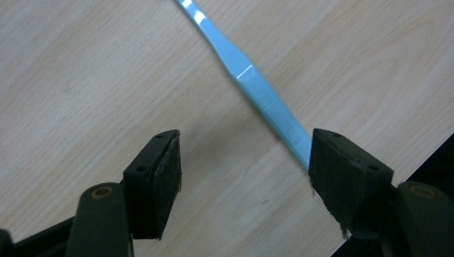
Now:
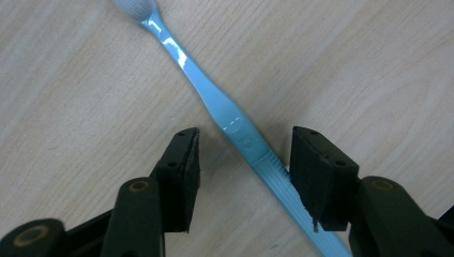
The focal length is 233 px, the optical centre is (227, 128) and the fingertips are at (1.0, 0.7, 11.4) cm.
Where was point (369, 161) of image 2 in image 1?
[350, 126]
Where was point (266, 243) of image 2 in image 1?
[258, 198]
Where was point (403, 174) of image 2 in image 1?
[376, 140]
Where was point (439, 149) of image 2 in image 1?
[405, 120]
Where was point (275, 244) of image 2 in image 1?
[267, 199]
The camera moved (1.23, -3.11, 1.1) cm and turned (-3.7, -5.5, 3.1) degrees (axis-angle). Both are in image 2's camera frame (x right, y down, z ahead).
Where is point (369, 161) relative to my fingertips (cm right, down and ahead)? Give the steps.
In image 1: (350, 126)
Lens distortion: small
Corrected for the turn = (350, 126) rotated by (3.7, 5.5, -3.1) degrees = (380, 103)
Shift in y = 103 - 161 = -58 px
Pixels from centre = 103 - 128 = -25 px
Depth = (focal length * move down - pixels from centre * move ahead) / shift = (233 * (-3.11) - (-25) * 1.1) / (-58) = (-724.63 - (-27.5)) / (-58) = -697.13 / (-58) = 12.0 cm
Right of the camera = (x - centre x) * depth / focal length = (369 - 227) * 12.0 / 233 = 7.3 cm
Down from the camera = (y - centre y) * depth / focal length = (161 - 128) * 12.0 / 233 = 1.7 cm
From the fingertips = (right, down, depth) - fingertips = (7.3, 1.7, 12.0) - (1.0, 0.7, 11.4) = (6.3, 1.0, 0.6) cm
Between the fingers? no
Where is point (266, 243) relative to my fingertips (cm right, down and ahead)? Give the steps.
In image 1: (258, 198)
Lens distortion: small
Corrected for the turn = (258, 198) rotated by (3.7, 5.5, -3.1) degrees = (284, 181)
Shift in y = 181 - 243 = -62 px
Pixels from centre = 181 - 128 = 53 px
Depth = (focal length * move down - pixels from centre * move ahead) / shift = (233 * (-3.11) - 53 * 1.1) / (-62) = (-724.63 - 58.3) / (-62) = -782.93 / (-62) = 12.6 cm
Right of the camera = (x - centre x) * depth / focal length = (266 - 227) * 12.6 / 233 = 2.1 cm
Down from the camera = (y - centre y) * depth / focal length = (243 - 128) * 12.6 / 233 = 6.2 cm
From the fingertips = (right, down, depth) - fingertips = (2.1, 6.2, 12.6) - (1.0, 0.7, 11.4) = (1.1, 5.5, 1.2) cm
Between the fingers? no
